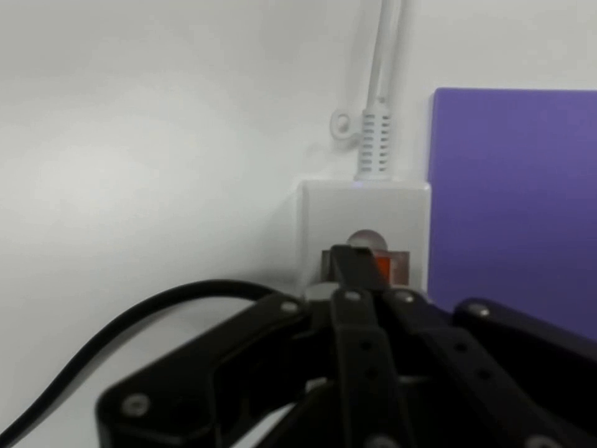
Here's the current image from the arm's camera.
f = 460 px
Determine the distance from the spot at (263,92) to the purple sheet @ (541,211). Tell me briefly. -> Close to 13.6 centimetres.
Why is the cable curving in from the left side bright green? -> It's actually black, not green.
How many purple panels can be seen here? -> There is one purple panel.
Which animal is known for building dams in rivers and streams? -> Beavers are known for building dams.
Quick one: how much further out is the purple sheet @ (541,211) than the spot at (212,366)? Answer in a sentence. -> It's 11.7 centimetres farther away.
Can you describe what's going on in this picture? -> A dark gripper reaches over a small white box on a pale surface, close to a red-orange part on the box. A light-colored cord runs from the top of the box, and a dark cable curves in from the left. Part of a flat, colored panel is visible on the right.
